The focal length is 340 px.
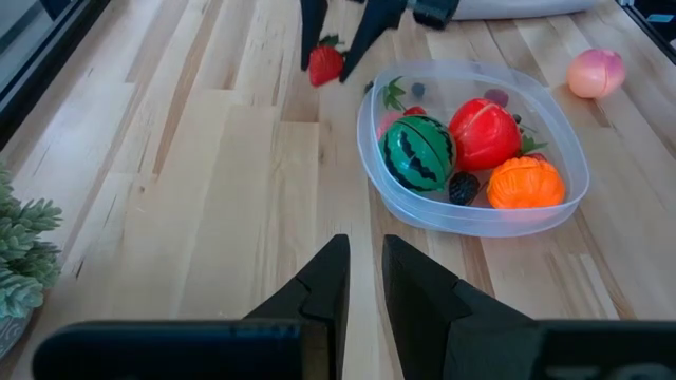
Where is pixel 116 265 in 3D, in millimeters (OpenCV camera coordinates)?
(-161, 52, 243)

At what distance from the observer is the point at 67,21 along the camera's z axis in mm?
379

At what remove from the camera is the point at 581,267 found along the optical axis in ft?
0.862

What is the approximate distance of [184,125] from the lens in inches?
12.69

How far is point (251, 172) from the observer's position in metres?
0.296

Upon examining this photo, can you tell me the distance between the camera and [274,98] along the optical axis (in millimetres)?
350

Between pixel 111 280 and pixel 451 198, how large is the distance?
0.257 metres

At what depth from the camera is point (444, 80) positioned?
13.54 inches

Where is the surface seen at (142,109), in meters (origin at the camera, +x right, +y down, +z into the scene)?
(-0.193, -0.082, 0.331)

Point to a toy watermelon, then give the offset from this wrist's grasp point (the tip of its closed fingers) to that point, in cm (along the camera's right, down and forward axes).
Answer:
(416, 151), offset (4.3, -4.8, 13.0)

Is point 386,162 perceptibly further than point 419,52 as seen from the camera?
No

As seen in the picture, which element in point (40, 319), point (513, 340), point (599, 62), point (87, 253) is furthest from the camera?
point (599, 62)

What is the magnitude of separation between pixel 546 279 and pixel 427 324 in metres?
0.236

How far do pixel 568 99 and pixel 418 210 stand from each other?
0.256 meters

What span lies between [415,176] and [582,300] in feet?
0.505

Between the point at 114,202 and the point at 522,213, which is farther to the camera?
the point at 114,202

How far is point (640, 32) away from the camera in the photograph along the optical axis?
46.1 centimetres

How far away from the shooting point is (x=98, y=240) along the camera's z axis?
253mm
